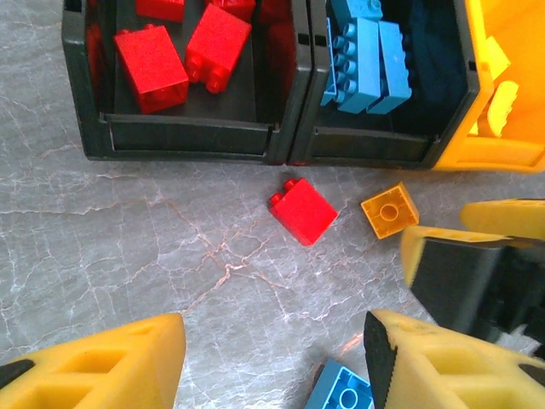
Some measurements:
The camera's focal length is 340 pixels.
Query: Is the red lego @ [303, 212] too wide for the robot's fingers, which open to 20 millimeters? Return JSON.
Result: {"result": true}
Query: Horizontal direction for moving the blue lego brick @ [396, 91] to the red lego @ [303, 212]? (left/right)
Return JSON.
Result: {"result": "left"}
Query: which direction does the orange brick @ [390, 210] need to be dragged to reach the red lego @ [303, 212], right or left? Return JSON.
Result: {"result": "left"}
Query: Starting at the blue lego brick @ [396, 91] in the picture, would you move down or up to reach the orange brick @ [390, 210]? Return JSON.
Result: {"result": "down"}
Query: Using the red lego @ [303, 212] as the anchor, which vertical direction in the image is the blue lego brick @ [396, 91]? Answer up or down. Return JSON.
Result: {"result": "up"}
